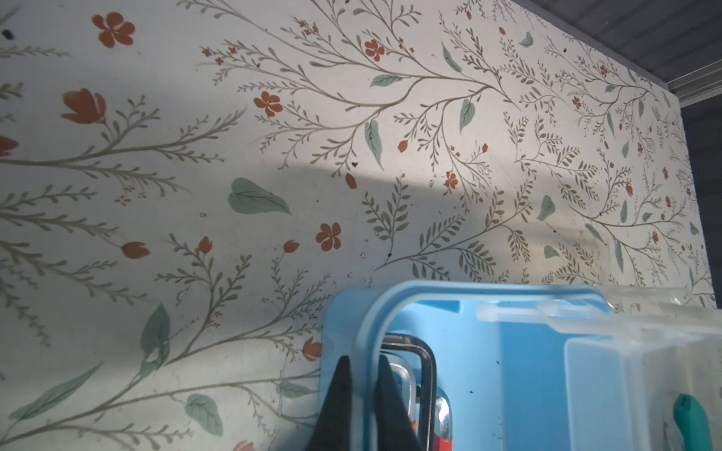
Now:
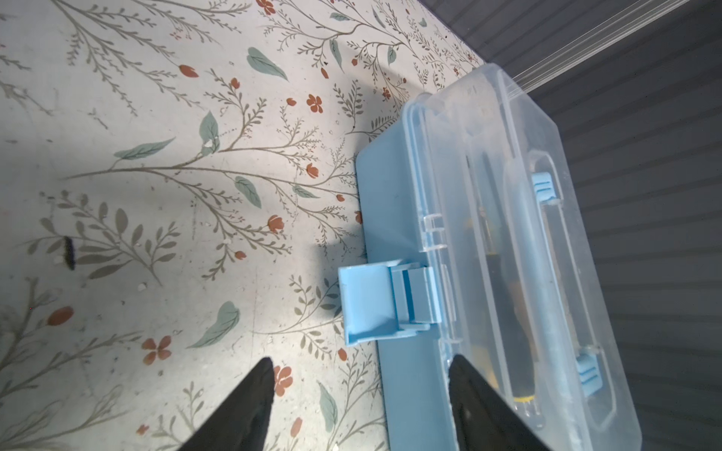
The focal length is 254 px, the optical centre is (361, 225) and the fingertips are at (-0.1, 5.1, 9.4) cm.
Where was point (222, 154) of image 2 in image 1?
[171, 366]
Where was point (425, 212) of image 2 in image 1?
out of view
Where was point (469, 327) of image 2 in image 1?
out of view
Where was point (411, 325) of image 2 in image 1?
out of view
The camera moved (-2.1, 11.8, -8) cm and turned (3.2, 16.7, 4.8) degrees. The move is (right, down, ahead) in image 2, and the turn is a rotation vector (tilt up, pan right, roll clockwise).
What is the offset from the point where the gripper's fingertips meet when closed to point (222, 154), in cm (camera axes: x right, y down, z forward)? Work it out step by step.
Same point in image 1: (171, 366)
Lens distortion: small
Without the rotation = (171, 366) rotated by (-3.2, -16.7, -4.8) degrees = (25, 464)
Disparity in y = 464 − 154 = 310 px
Pixels from centre = 464 − 225 = 239 px
Depth = (focal length × move down − pixels from centre × move ahead) ÷ disparity = (254 × 11.8 − 239 × (-8)) ÷ 310 = (2997.2 − (-1912)) ÷ 310 = 4909.2 ÷ 310 = 15.8 cm
Right of the camera ≈ -8.7 cm
Down from the camera ≈ -4.2 cm
From the fingertips = (right, down, depth) − fingertips = (-8.7, -4.2, 15.8) − (-0.1, 5.1, 9.4) = (-8.6, -9.3, 6.4) cm
Between the fingers? no
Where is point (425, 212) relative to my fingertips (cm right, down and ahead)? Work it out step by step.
Same point in image 1: out of view, so can't triangulate
Estimated depth ≈ 16.9 cm
Right of the camera = (x − centre x) × depth ÷ focal length = (425 − 361) × 16.9 ÷ 254 = 4.3 cm
Down from the camera = (y − centre y) × depth ÷ focal length = (212 − 225) × 16.9 ÷ 254 = -0.9 cm
From the fingertips = (right, down, depth) − fingertips = (4.3, -0.9, 16.9) − (-0.1, 5.1, 9.4) = (4.4, -6.0, 7.5) cm
Between the fingers? no
